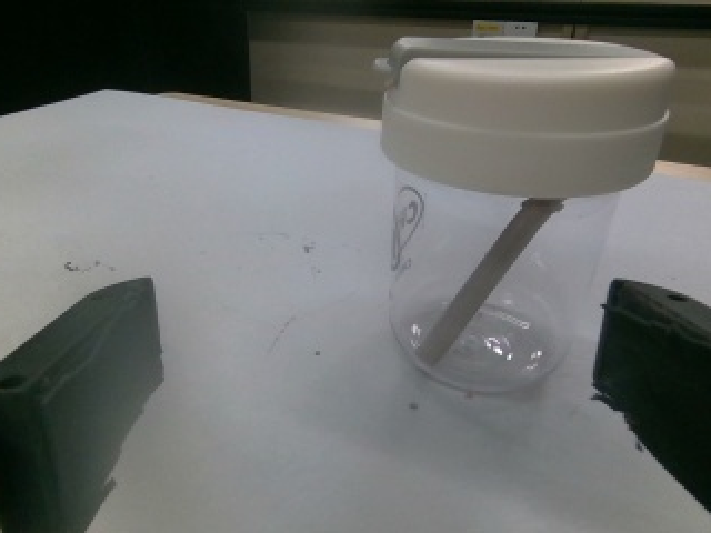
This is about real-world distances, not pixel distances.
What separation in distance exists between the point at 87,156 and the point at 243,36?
41.23 inches

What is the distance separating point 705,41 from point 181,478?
153.7 cm

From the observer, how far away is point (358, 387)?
0.194m

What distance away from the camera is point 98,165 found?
0.396m

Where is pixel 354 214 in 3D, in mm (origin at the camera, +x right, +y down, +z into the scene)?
(-1, -35, 329)

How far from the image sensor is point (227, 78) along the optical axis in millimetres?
1300

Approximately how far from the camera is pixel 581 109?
4.97 inches

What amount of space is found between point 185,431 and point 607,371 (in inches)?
5.52

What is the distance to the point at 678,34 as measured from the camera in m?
1.234

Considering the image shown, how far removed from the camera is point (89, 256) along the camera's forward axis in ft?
0.888

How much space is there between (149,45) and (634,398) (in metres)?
1.226

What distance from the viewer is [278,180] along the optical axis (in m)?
0.377

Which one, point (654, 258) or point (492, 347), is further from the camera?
point (654, 258)

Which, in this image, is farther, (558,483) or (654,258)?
(654,258)

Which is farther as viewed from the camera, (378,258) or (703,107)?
(703,107)

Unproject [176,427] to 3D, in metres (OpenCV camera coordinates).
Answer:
(-0.065, 0.059, 0.173)

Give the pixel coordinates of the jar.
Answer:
(492, 289)

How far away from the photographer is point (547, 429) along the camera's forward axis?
181 mm
